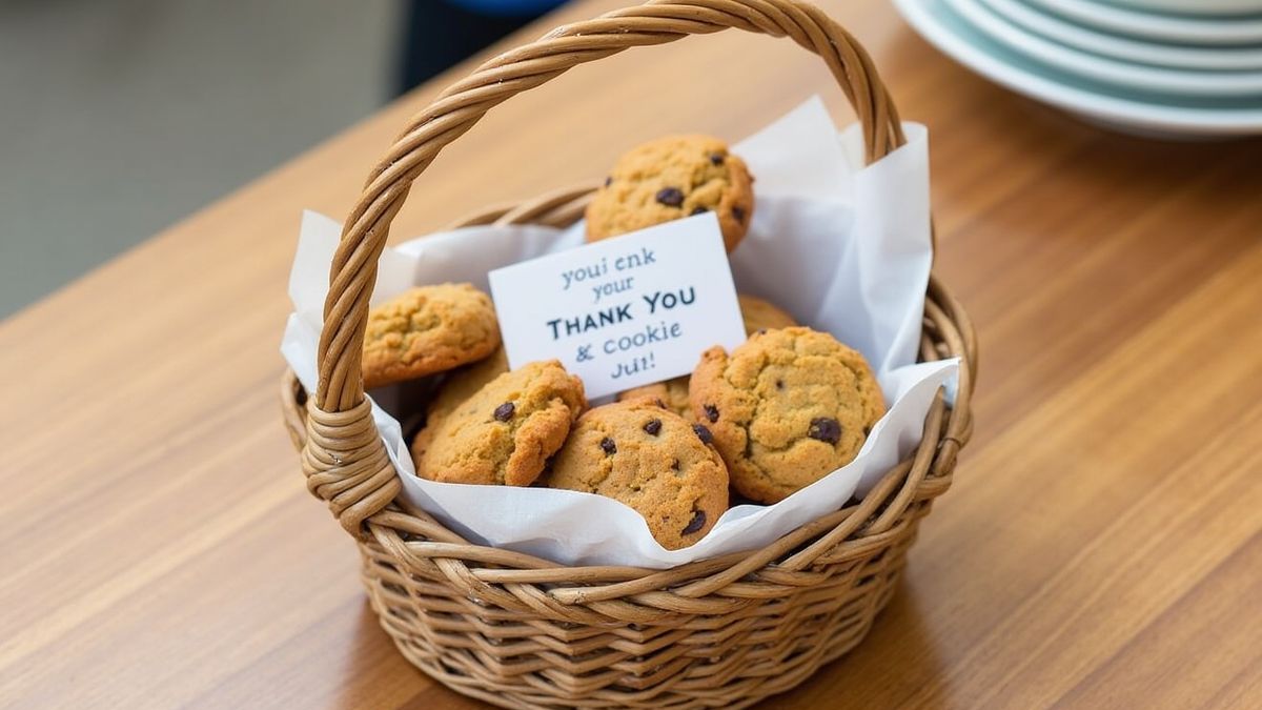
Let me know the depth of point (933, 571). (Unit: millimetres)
Close to 782 mm.
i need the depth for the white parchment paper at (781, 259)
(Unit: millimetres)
838 mm, roughly.
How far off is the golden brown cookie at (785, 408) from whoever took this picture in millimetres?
The depth is 715 mm.
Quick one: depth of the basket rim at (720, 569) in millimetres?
About 671 mm from the camera.
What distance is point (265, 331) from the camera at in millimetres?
I'd estimate 898 mm.
